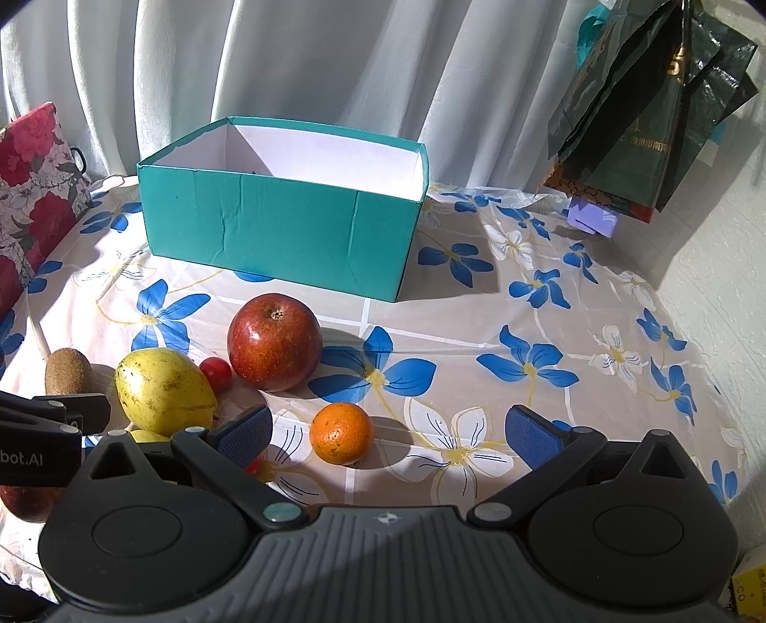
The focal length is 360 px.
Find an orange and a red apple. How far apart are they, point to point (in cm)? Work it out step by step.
Orange: pixel (341, 433), depth ≈ 20.4 cm
Red apple: pixel (275, 336), depth ≈ 22.5 cm
Difference across the image ≈ 7.3 cm
Depth difference = 22.5 - 20.4 = 2.1 cm
Total distance = √(difference across the image² + depth difference²) = √(7.3² + 2.1²) = 7.6 cm
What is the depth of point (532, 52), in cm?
42.4
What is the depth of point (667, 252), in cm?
48.6
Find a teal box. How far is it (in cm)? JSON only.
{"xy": [312, 204], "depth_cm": 28.5}
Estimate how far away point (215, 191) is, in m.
0.278
